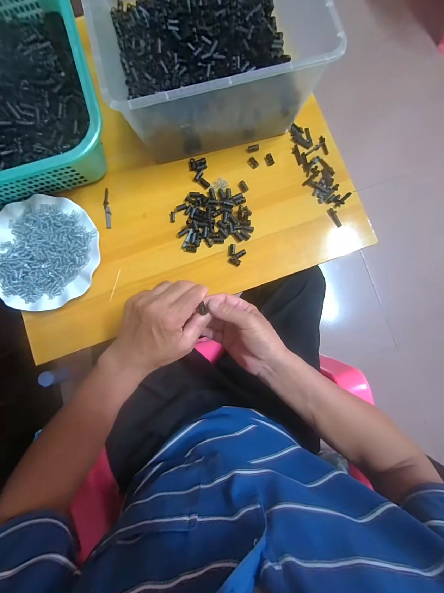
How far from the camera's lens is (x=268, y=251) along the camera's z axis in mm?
410

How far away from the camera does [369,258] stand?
5.520ft

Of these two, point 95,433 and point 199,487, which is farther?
point 95,433

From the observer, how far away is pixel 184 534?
0.214 metres

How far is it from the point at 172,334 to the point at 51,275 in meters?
0.248

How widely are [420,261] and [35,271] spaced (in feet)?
5.781

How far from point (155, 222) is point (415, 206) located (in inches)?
61.32

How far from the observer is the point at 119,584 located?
185 mm

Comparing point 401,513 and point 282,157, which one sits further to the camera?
point 282,157

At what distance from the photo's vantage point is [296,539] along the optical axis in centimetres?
20.3

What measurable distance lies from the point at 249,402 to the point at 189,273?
0.889 feet

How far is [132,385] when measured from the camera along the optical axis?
0.301 metres

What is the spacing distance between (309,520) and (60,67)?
69.4 cm

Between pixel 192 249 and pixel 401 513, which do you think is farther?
pixel 192 249

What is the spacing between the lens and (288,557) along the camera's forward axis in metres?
0.188

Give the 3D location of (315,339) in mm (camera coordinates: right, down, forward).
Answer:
(174, 81, 454)

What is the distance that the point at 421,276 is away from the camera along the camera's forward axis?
1.412 m

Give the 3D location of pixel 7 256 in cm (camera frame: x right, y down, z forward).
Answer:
(-33.5, -6.2, 38.1)

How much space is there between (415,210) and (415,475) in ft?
4.971

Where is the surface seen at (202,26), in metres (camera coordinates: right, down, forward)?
(-0.032, -0.434, 0.392)

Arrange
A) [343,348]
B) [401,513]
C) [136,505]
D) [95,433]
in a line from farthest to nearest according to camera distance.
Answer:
1. [343,348]
2. [95,433]
3. [136,505]
4. [401,513]

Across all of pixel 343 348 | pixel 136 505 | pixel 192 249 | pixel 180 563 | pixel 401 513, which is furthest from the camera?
pixel 343 348

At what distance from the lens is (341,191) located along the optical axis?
416 mm
